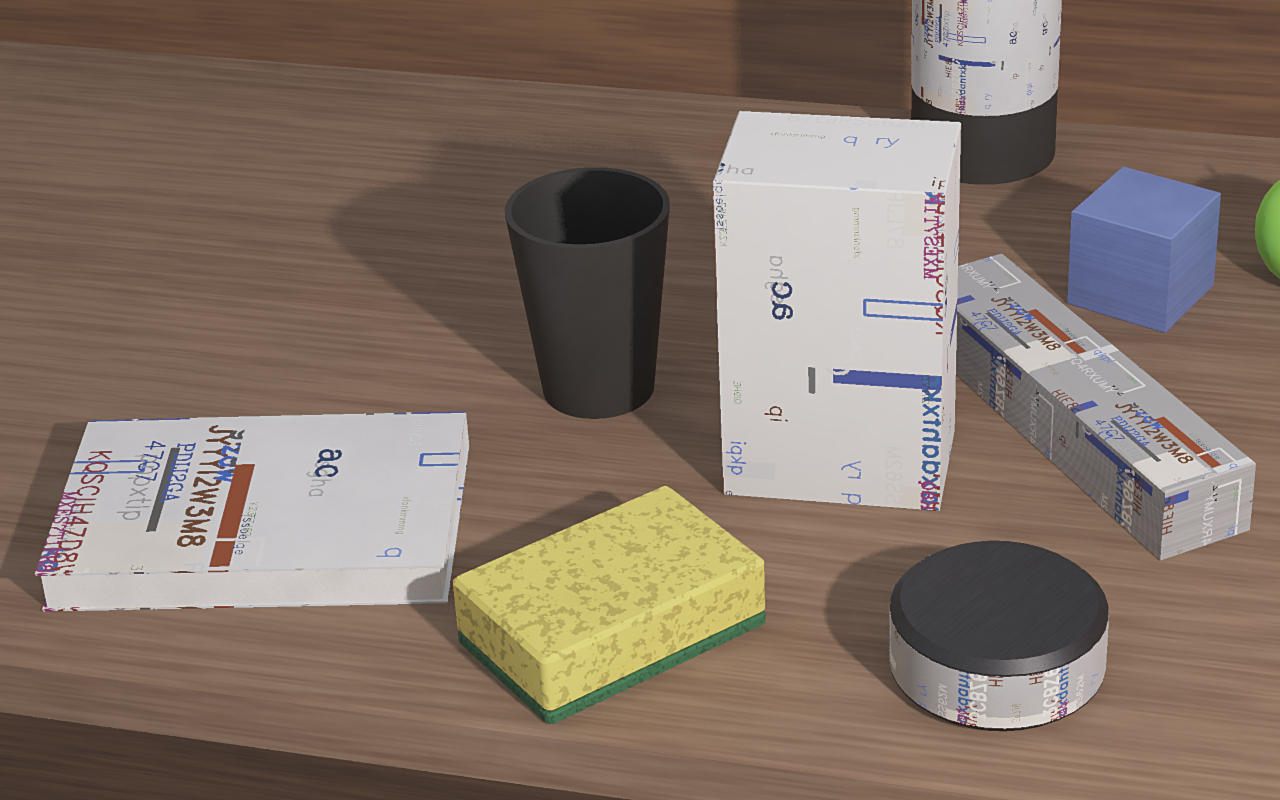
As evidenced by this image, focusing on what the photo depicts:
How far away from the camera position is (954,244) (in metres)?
1.162

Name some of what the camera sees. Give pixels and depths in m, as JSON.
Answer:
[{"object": "sponge", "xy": [609, 603], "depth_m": 1.086}, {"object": "box", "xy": [1098, 413], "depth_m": 1.178}]

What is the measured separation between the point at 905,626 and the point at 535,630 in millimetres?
144

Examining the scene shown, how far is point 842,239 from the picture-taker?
1.120 meters

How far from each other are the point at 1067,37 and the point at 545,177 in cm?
48.3

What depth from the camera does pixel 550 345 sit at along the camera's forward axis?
1.239m

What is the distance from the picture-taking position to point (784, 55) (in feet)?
5.481

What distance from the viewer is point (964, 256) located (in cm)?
136.5

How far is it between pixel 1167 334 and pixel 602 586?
34.8 cm

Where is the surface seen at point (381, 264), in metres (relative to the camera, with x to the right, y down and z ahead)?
(-0.130, -0.068, 1.385)

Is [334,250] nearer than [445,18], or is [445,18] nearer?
[334,250]

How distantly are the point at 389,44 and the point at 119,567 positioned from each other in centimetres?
66.5

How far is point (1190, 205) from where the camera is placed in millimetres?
1293

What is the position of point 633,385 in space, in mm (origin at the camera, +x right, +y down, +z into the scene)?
(-3, -7, 1252)

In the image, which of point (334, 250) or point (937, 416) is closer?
point (937, 416)

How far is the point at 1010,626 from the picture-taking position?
1.058 metres

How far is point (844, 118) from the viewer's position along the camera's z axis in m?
1.157

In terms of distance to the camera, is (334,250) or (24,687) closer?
(24,687)
